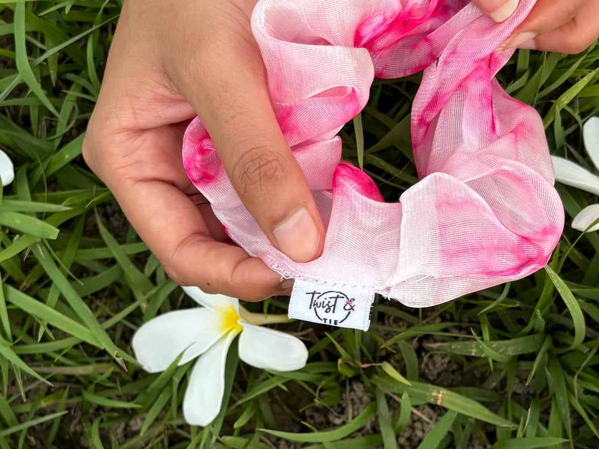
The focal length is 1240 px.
What's the real length of the white fabric label at (331, 304), longest dimension?

1.0 in

The white fabric label at (331, 304) is how far from the camera?

15.2 in

Find the distance between the white fabric label at (331, 304) and the pink and white organza scrunchie at (454, 110).

3.2 in

